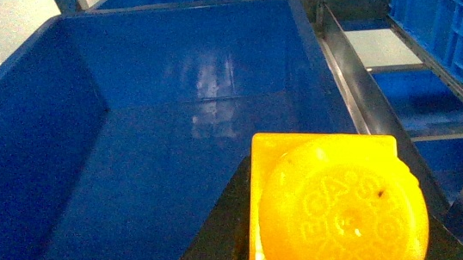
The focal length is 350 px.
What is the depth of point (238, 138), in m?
0.512
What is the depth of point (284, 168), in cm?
6.8
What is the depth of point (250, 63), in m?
0.558
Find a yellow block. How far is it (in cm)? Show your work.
Location: (336, 209)
Edge pixels: (251, 213), (427, 213)
Apparent size = 427 − 251 = 176 px
Real size ≈ 3.3 cm
Depth = focal length × real size ÷ apparent size = 350 × 3.3 ÷ 176 = 6.6 cm
